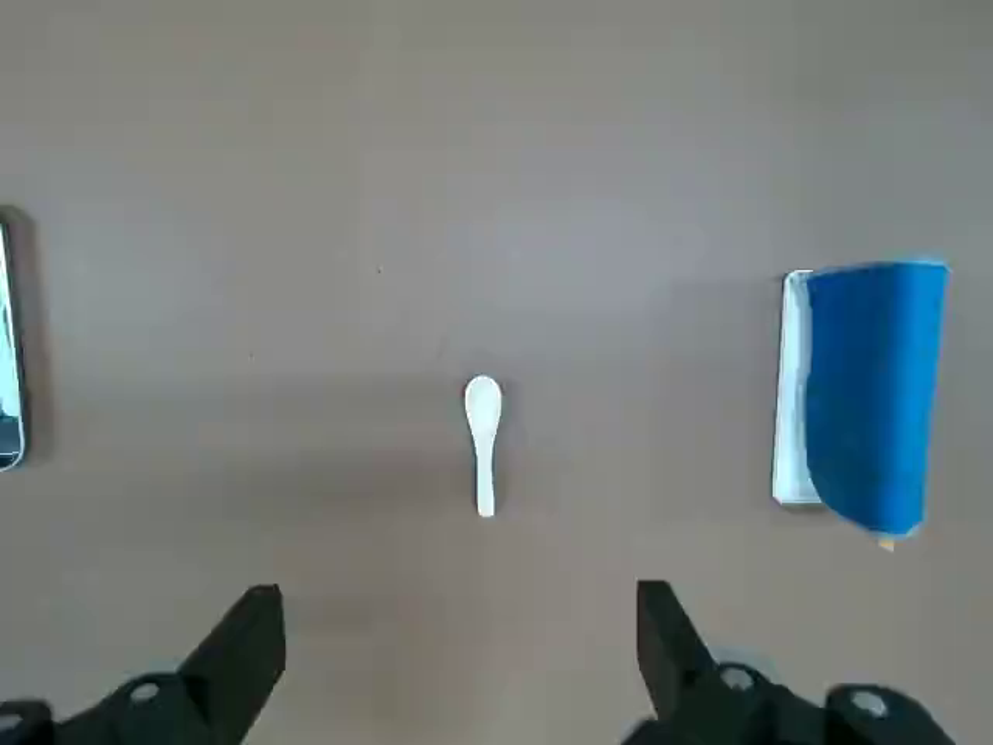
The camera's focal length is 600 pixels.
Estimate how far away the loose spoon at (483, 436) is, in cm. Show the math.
Actual size ≈ 14.5 cm
Endpoints: (483, 376), (483, 516)
Size in the image = 516 − 376 = 140 px
Depth = focal length × actual size / size in the image = 600 × 14.5 / 140 = 62.1 cm
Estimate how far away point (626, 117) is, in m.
0.59
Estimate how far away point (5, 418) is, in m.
0.60
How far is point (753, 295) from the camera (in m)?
0.60
